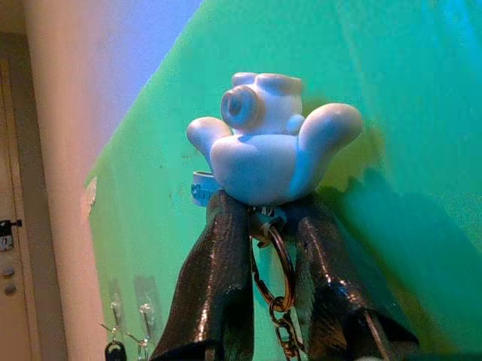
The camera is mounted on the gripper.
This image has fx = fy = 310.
The true width of the white glove charm at (x=263, y=154) is 4 centimeters.
The white glove charm at (x=263, y=154) sits 8 centimeters from the camera.
